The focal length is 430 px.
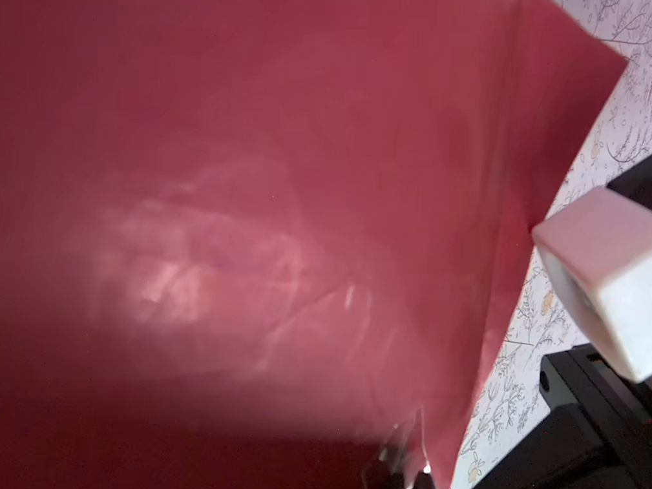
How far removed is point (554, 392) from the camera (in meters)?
0.15

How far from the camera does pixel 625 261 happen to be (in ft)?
0.24

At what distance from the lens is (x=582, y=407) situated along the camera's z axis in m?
0.13

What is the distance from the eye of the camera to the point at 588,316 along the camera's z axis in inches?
3.71

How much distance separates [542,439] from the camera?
5.02 inches

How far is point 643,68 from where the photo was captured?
1.122 feet

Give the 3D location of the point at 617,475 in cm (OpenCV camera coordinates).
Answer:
(8.2, 6.1, 10.8)

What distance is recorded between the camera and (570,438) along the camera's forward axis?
123 millimetres

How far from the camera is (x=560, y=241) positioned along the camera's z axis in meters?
0.09

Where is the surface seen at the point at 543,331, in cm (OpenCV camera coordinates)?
(17.8, 6.8, 32.8)

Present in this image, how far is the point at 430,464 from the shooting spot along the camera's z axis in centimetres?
11.7

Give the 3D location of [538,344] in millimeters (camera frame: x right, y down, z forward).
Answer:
(173, 77, 326)
